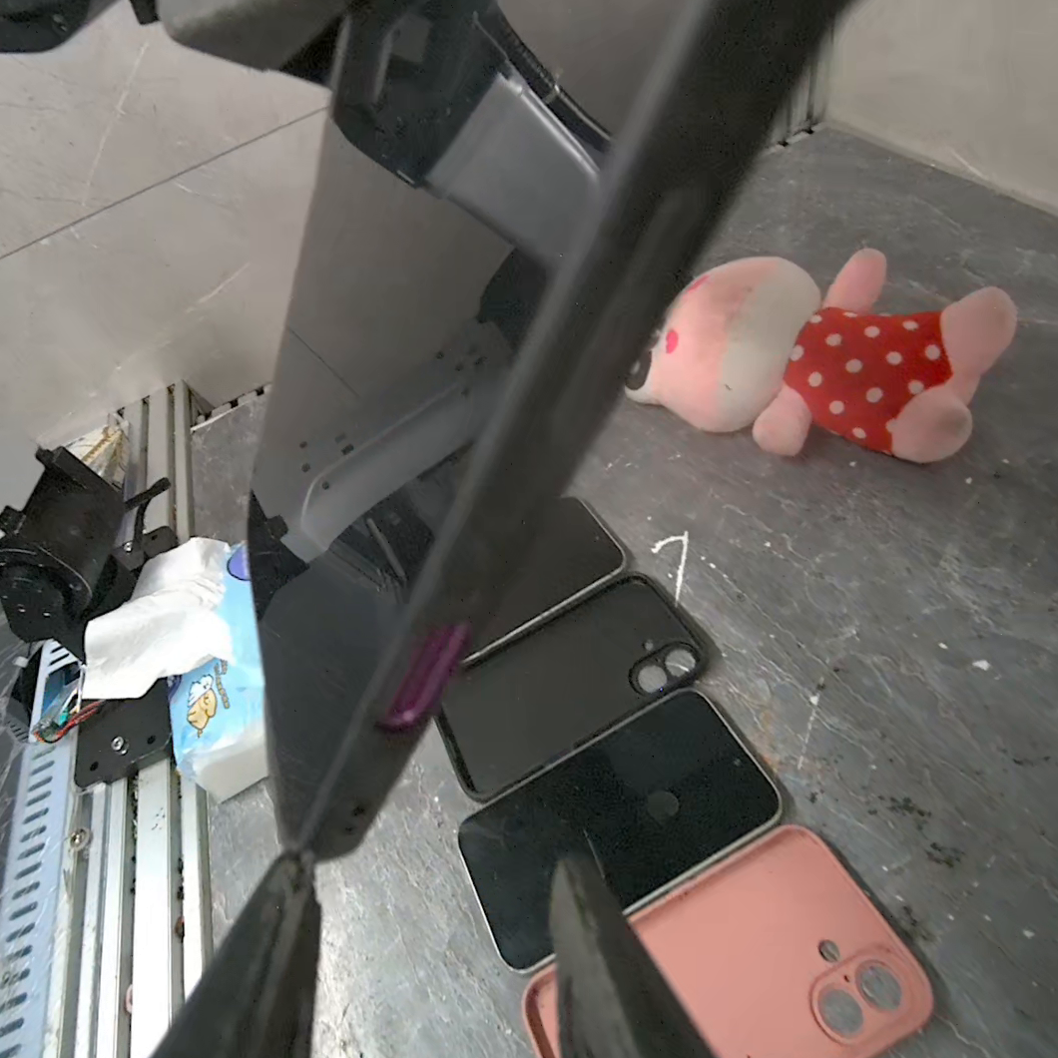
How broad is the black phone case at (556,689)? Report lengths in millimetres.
67 millimetres
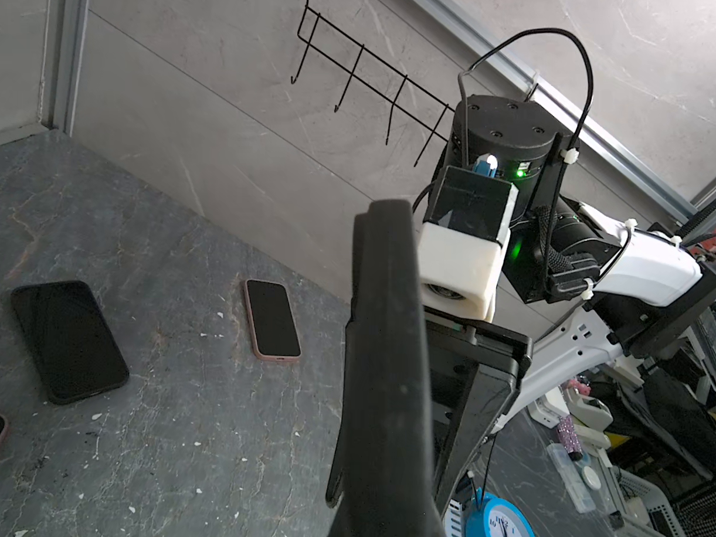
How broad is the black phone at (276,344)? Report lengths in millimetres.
74 millimetres
